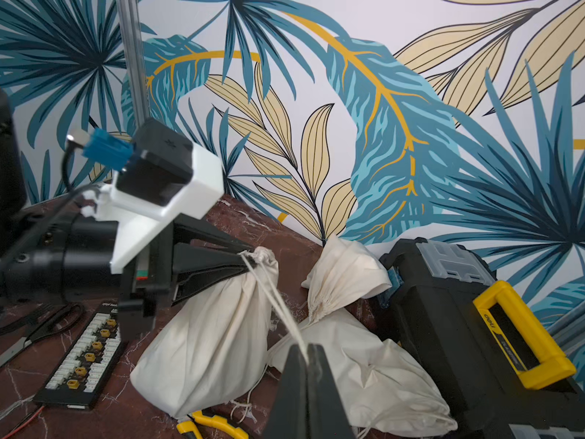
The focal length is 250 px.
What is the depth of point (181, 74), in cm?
66.6
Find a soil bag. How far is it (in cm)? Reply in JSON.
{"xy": [204, 341], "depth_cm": 24.4}
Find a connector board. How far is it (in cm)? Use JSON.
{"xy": [81, 361], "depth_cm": 35.8}
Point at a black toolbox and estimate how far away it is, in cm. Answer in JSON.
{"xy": [455, 322], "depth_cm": 36.3}
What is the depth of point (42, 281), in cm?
15.5
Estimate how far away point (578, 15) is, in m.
0.356
